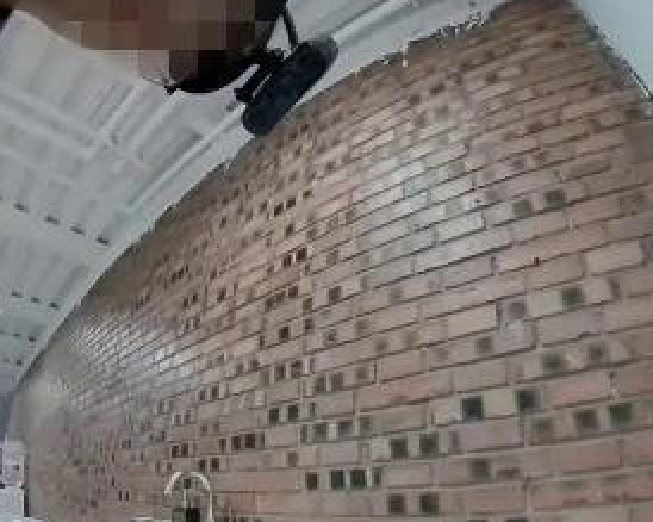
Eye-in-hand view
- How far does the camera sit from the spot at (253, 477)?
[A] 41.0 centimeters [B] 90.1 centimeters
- [B]
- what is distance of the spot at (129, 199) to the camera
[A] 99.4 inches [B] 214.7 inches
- [A]
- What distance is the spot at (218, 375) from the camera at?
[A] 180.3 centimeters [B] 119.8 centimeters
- [B]
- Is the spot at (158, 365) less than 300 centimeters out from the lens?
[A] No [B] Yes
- [B]
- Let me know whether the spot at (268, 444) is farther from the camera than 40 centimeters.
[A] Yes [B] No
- [A]
